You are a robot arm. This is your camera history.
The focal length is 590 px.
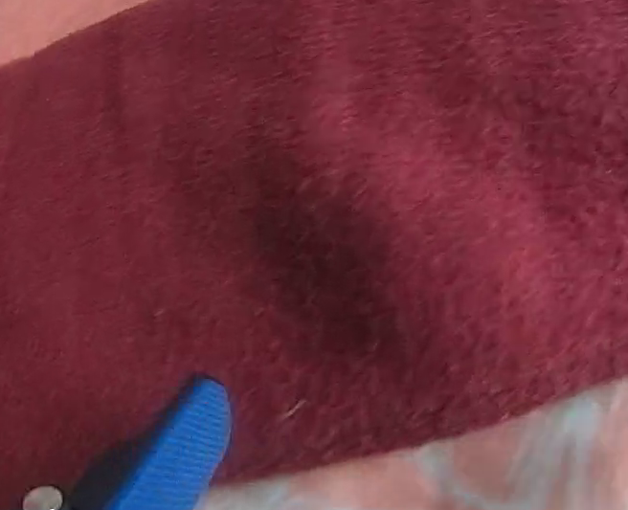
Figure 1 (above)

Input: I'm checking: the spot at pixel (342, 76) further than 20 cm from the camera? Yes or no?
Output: No
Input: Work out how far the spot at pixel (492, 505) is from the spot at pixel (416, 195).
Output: The spot at pixel (416, 195) lies at a distance from the spot at pixel (492, 505) of about 6.8 cm.
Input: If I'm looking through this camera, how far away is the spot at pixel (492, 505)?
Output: The distance from the camera to the spot at pixel (492, 505) comes out to 11.3 cm.
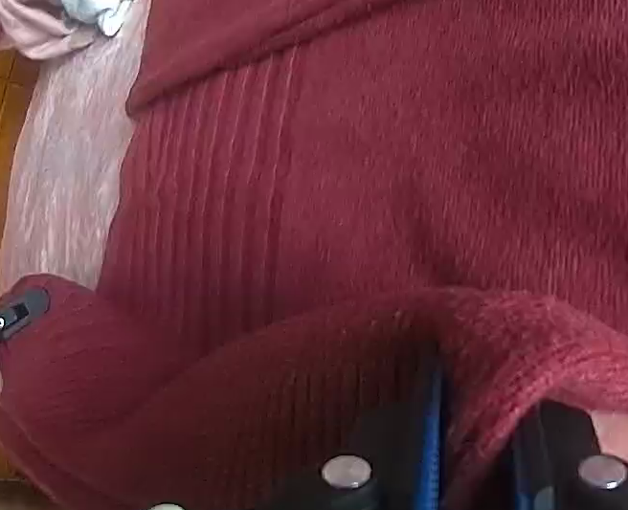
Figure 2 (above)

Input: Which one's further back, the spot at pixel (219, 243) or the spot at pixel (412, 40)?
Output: Between the spot at pixel (219, 243) and the spot at pixel (412, 40), the object deeper in the scene is the spot at pixel (219, 243).
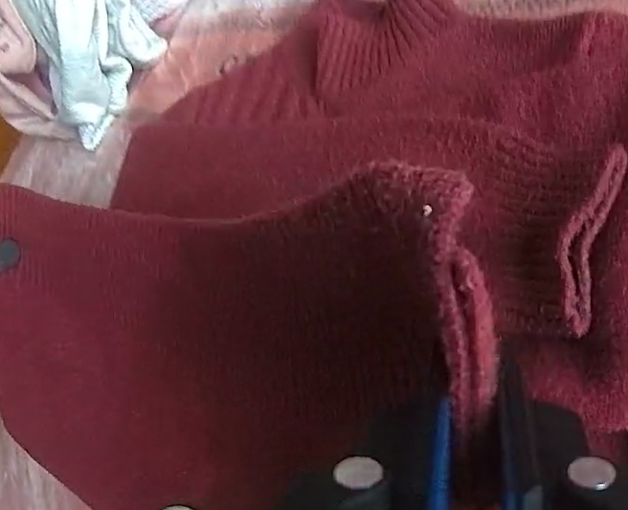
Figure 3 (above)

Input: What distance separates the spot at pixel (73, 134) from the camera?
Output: Relative to the camera, the spot at pixel (73, 134) sits at a depth of 72.5 cm.
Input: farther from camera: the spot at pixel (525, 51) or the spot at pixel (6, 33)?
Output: Of the spot at pixel (525, 51) and the spot at pixel (6, 33), the one with the larger depth is the spot at pixel (6, 33).
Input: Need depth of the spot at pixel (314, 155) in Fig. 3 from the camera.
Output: The spot at pixel (314, 155) in Fig. 3 has a depth from the camera of 34.0 cm.
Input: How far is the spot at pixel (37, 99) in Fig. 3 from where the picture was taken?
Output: The distance from the camera to the spot at pixel (37, 99) in Fig. 3 comes out to 72.7 cm.
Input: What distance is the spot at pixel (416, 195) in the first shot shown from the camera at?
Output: The spot at pixel (416, 195) in the first shot shown appears at a camera distance of 11.7 cm.
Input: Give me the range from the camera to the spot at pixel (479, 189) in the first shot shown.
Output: The distance from the camera to the spot at pixel (479, 189) in the first shot shown is 11.4 cm.
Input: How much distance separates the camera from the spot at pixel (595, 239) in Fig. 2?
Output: The z-distance from the camera to the spot at pixel (595, 239) in Fig. 2 is 19.5 cm.
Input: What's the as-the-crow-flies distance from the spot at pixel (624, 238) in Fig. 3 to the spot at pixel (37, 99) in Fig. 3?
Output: The spot at pixel (37, 99) in Fig. 3 lies at a distance from the spot at pixel (624, 238) in Fig. 3 of about 75.9 cm.
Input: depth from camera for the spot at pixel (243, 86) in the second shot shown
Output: The picture puts the spot at pixel (243, 86) in the second shot shown at a depth of 39.5 cm.
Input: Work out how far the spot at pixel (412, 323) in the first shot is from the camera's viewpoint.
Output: Seen from the camera, the spot at pixel (412, 323) in the first shot lies at a depth of 11.5 cm.
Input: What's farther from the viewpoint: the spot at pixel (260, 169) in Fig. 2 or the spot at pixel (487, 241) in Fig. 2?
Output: Of the pair the spot at pixel (260, 169) in Fig. 2 and the spot at pixel (487, 241) in Fig. 2, the one farther out is the spot at pixel (260, 169) in Fig. 2.
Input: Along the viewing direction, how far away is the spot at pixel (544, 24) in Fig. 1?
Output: The spot at pixel (544, 24) in Fig. 1 sits 11.3 cm from the camera.
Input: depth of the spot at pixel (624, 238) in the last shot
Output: Looking through the camera, the spot at pixel (624, 238) in the last shot is about 19.1 cm away.
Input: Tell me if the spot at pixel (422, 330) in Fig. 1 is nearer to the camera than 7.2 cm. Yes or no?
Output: No
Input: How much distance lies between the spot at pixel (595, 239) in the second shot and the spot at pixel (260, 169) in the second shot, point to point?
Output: The distance separating the spot at pixel (595, 239) in the second shot and the spot at pixel (260, 169) in the second shot is roughly 22.3 cm.
